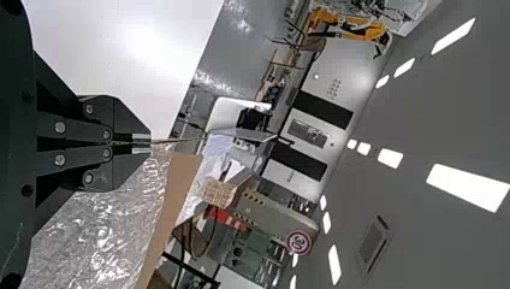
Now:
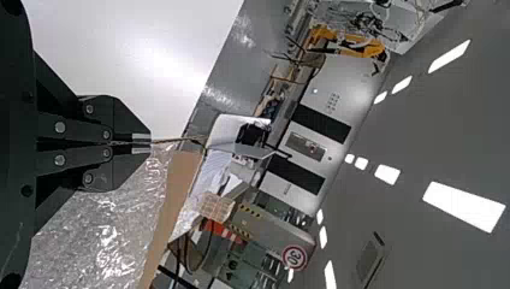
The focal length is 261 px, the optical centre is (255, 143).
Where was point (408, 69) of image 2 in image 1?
[410, 51]
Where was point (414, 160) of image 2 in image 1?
[417, 143]
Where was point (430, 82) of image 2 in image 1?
[433, 64]
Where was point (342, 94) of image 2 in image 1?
[343, 79]
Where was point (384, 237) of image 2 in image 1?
[387, 220]
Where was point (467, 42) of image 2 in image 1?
[472, 21]
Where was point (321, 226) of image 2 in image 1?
[325, 212]
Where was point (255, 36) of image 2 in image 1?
[253, 20]
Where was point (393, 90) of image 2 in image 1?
[396, 74]
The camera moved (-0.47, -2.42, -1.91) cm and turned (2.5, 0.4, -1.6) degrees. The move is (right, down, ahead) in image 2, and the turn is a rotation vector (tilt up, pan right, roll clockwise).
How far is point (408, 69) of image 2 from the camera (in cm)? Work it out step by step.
Same point in image 1: (410, 51)
Lens distortion: small
With the camera's turn undone = (410, 51) rotated by (-2.5, -0.4, 1.6) degrees = (408, 68)
Disparity in y = 68 − 69 = -1 px, too small to triangulate
Depth ≈ 716.5 cm
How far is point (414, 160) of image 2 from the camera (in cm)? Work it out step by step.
Same point in image 1: (417, 143)
Lens distortion: small
With the camera's turn undone = (417, 143) rotated by (-2.5, -0.4, 1.6) degrees = (414, 159)
Disparity in y = 159 − 160 = -1 px, too small to triangulate
Depth ≈ 417.7 cm
